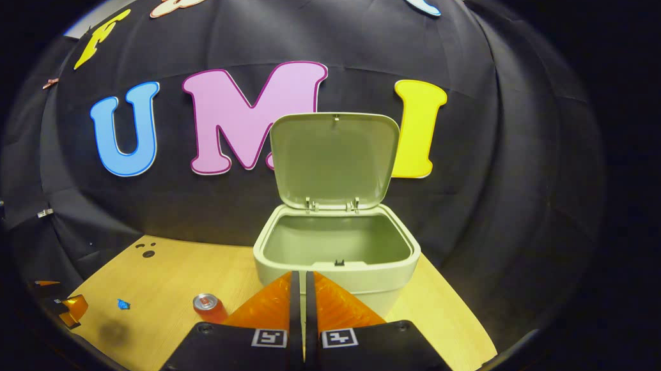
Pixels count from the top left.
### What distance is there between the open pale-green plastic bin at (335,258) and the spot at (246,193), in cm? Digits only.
29.6

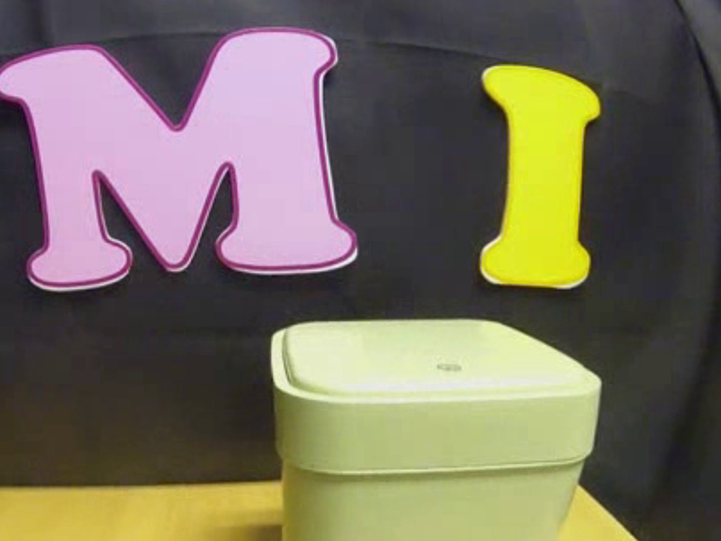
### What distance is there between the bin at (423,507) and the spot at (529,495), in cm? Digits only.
6.8

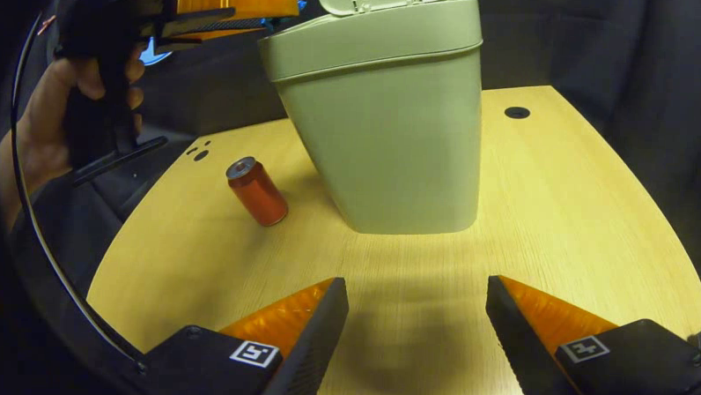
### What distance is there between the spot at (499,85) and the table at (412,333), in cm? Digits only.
60.1

